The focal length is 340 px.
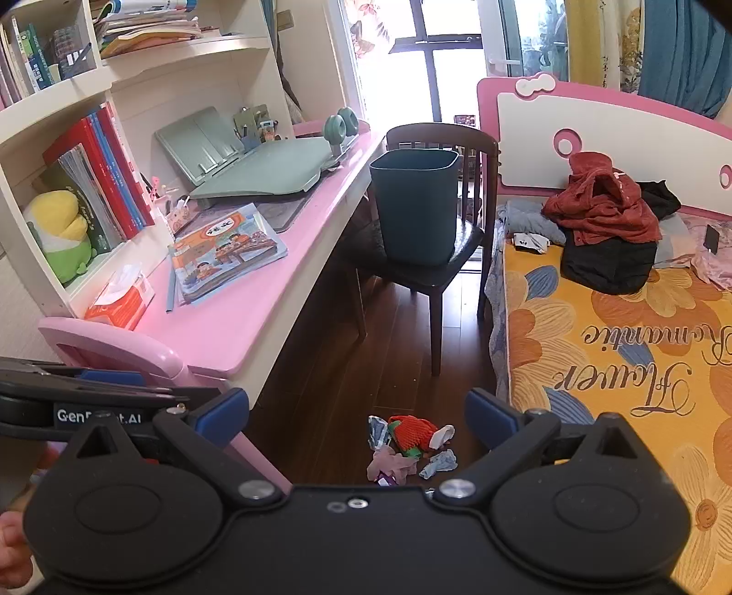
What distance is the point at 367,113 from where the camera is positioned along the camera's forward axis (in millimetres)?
1354

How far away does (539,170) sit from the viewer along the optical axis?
105.2 cm

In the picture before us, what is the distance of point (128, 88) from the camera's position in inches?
24.72

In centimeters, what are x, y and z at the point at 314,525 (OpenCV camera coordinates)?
(-0.7, 3.5, 4.8)

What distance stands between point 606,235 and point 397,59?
2.366m

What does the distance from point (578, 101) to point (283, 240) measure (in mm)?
1127

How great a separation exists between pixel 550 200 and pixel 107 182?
1211 mm

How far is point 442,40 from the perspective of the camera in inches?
79.71

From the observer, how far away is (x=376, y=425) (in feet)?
3.465

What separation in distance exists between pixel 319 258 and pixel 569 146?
102.2 centimetres

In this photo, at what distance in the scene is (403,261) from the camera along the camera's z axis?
3.191 ft

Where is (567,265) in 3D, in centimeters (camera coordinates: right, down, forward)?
(63.4, -13.9, 88.4)

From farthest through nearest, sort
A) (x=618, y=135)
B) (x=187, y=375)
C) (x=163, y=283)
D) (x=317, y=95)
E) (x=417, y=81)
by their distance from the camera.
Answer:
(x=417, y=81) → (x=317, y=95) → (x=618, y=135) → (x=163, y=283) → (x=187, y=375)

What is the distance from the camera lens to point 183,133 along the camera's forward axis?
0.853 m

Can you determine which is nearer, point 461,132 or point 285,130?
point 461,132

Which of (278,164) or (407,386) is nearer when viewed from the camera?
(278,164)

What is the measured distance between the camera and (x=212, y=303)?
1.640 ft

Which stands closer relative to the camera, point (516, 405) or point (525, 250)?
point (516, 405)

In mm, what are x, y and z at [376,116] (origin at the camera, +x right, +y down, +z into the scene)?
(166, -1743, 2689)

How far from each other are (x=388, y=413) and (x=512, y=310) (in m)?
0.554

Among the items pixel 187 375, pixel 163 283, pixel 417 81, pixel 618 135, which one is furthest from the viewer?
pixel 417 81

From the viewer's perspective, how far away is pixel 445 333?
135.6 centimetres

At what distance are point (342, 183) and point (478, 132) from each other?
504 millimetres
